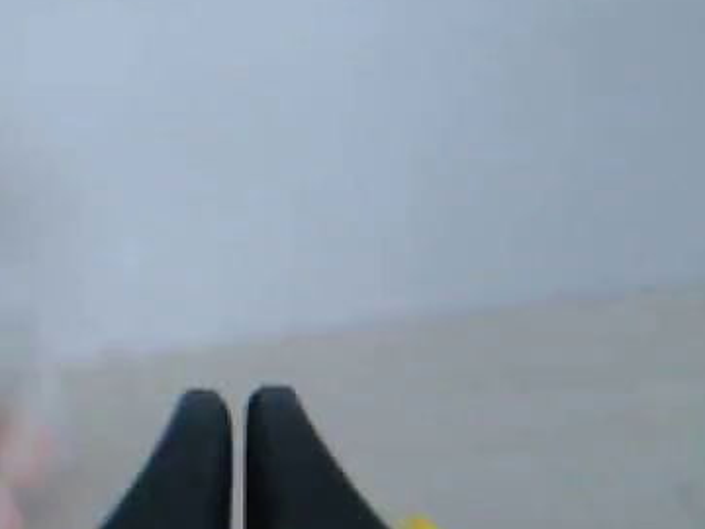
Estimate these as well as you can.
- Need depth of the spot at pixel (251, 383) from the camera. Answer in mm. Digits only.
= 635
- Let me know whether the spot at pixel (559, 30) is farther from the camera than 300 mm.
= yep
- Is the spot at pixel (106, 371) nearer than 1000 mm to the camera or not?
= yep
